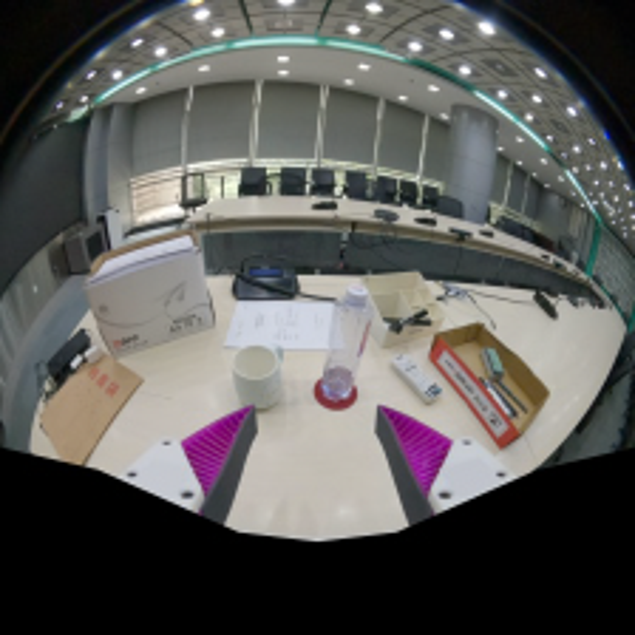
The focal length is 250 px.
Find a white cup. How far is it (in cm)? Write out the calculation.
Location: (265, 381)
Edge pixels: (233, 377), (279, 377)
Apparent span = 279 - 233 = 46 px
True span: about 7.6 cm
Distance from the camera = focal length * true span / apparent span = 250 * 7.6 / 46 = 41.3 cm
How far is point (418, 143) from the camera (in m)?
4.527
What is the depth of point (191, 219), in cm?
158.7
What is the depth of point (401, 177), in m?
5.036
